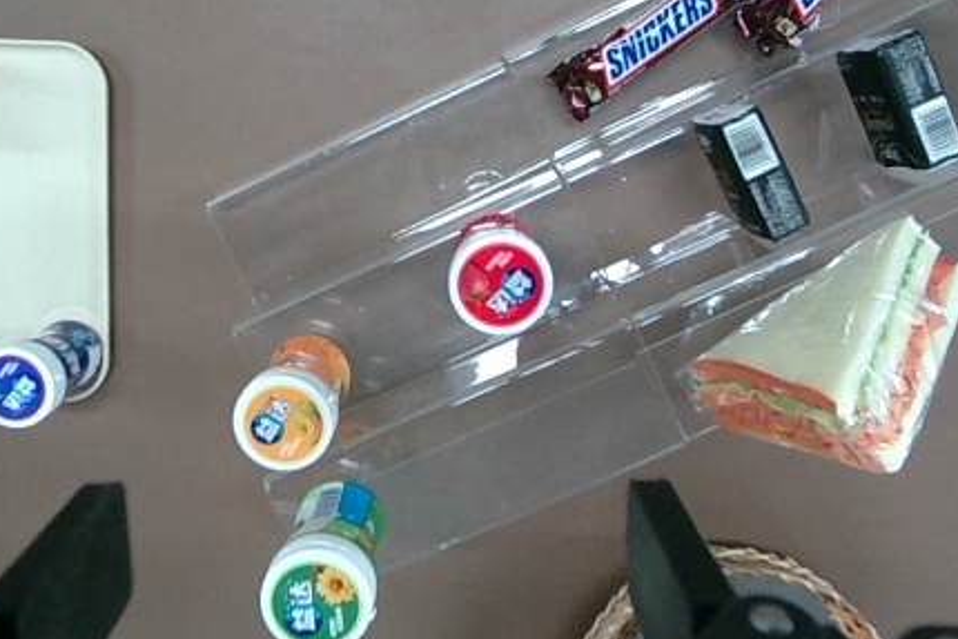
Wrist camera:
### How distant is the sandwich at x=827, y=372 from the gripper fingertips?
28.6 cm

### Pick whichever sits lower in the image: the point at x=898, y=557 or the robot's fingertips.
the point at x=898, y=557

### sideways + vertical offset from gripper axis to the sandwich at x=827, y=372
17.9 cm right / 5.3 cm down

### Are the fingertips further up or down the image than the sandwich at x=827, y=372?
down

